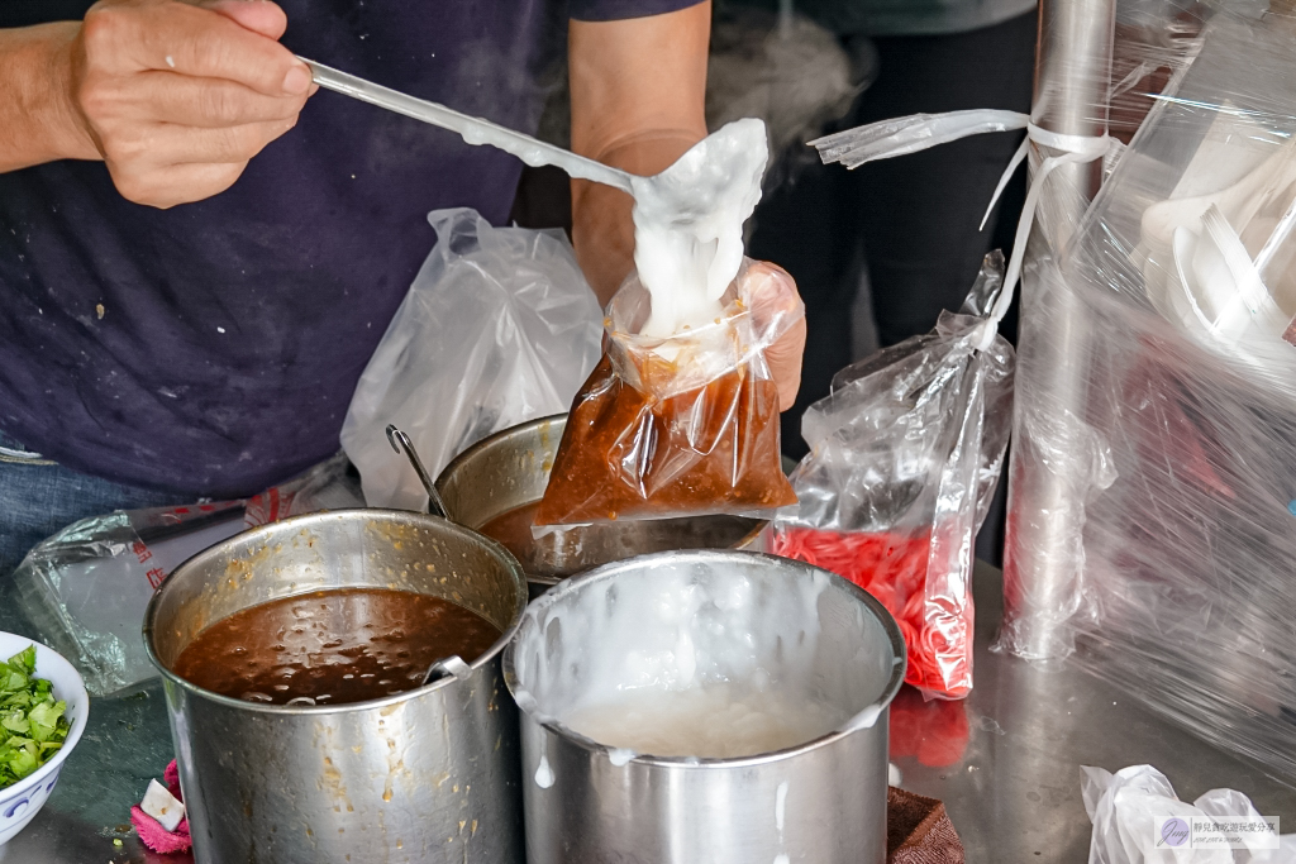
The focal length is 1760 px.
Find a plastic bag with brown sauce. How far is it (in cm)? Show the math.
Pixel: (680, 414)
Endpoints: (579, 523), (794, 286)
Size in pixels = sqrt((794 - 579)^2 + (523 - 286)^2) = 320 px
Physical size: about 17.4 cm
Depth = focal length * physical size / size in pixels = 1760 * 17.4 / 320 = 95.7 cm
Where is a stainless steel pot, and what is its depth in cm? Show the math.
Pixel: (572, 547)
Endpoints: (442, 472), (763, 549)
Size in pixels = sqrt((763 - 442)^2 + (549 - 472)^2) = 330 px
Physical size: about 19.1 cm
Depth = focal length * physical size / size in pixels = 1760 * 19.1 / 330 = 101.9 cm
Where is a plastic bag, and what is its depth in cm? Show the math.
Pixel: (911, 478)
Endpoints: (908, 681), (992, 253)
Size in pixels = sqrt((992 - 908)^2 + (681 - 253)^2) = 436 px
Physical size: about 25.5 cm
Depth = focal length * physical size / size in pixels = 1760 * 25.5 / 436 = 102.9 cm
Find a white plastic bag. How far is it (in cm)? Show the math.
Pixel: (136, 562)
Endpoints: (37, 628), (344, 459)
Size in pixels = sqrt((344 - 37)^2 + (628 - 459)^2) = 350 px
Physical size: about 21.6 cm
Depth = focal length * physical size / size in pixels = 1760 * 21.6 / 350 = 108.6 cm
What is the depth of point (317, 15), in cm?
108.5
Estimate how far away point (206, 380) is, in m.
1.170
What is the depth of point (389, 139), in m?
1.152
